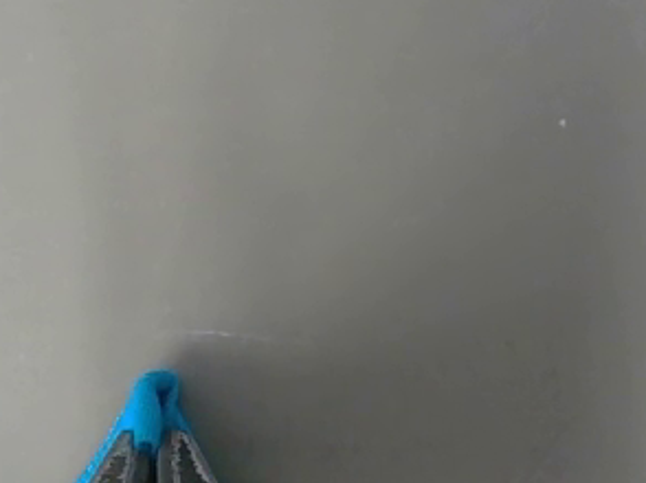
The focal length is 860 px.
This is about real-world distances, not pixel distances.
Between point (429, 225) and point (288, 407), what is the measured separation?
1.41 inches

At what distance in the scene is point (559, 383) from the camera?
0.396 ft

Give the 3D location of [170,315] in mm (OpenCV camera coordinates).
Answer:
(-26, 12, 143)

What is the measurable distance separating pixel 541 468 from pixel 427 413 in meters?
0.017

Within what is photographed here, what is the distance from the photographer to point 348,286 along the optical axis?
131mm

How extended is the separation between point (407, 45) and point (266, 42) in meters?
0.021

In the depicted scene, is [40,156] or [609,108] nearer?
[609,108]

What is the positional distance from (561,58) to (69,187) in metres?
0.081

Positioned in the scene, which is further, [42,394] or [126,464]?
[42,394]

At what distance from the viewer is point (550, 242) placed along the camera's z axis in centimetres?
12.0

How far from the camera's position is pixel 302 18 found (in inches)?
5.16

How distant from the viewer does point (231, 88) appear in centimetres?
13.6

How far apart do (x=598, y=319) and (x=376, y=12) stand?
5.2 cm

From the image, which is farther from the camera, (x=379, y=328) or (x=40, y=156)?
(x=40, y=156)

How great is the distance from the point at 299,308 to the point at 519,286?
3.2cm

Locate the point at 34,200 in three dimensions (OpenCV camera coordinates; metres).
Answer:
(-0.052, -0.008, 0.152)

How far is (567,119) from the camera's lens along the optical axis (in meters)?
0.119

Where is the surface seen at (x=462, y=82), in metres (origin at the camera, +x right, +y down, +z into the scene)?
(0.018, -0.021, 0.123)

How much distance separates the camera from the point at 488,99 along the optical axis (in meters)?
0.122

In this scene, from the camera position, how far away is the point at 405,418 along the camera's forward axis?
0.129 m

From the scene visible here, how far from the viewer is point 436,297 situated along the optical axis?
0.126 meters
